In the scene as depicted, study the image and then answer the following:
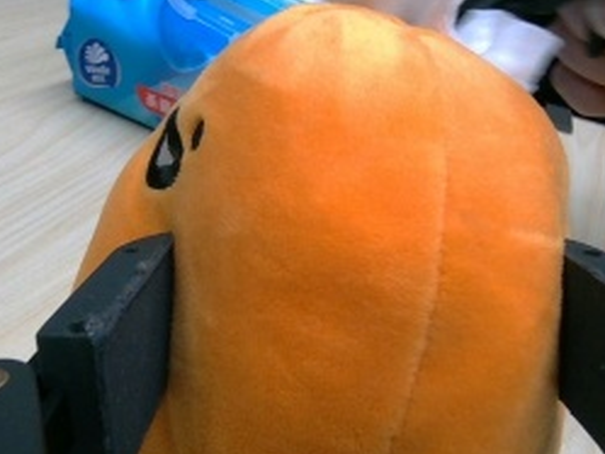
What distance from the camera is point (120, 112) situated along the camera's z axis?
315 mm

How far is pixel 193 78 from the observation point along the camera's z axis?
0.890ft

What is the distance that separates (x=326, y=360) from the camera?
72 millimetres

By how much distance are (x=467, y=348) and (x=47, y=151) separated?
0.268m

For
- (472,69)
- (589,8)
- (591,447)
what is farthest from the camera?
(591,447)

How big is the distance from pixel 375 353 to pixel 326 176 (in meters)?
0.025

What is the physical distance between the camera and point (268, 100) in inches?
3.03

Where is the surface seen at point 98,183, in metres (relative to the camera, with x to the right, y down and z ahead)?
(-0.102, -0.022, 0.265)

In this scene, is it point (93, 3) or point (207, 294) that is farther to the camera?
point (93, 3)

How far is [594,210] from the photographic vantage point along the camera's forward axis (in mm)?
309

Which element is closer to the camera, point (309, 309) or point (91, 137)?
point (309, 309)

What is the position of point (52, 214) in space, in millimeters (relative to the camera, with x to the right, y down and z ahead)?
(-115, -6, 242)

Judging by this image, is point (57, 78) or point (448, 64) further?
point (57, 78)

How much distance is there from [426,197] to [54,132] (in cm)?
27.9

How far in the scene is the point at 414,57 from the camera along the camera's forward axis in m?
0.079

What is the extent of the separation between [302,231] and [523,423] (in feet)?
0.145

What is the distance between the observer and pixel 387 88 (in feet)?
0.251

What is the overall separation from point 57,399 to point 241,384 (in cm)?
2.4

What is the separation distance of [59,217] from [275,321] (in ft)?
0.654

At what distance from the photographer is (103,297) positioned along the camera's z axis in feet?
0.226

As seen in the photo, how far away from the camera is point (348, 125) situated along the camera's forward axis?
0.075 metres

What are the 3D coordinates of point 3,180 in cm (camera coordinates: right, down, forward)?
(-14.5, -2.2, 25.7)

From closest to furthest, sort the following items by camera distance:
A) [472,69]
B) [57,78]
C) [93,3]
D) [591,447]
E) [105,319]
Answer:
[105,319] < [472,69] < [591,447] < [93,3] < [57,78]
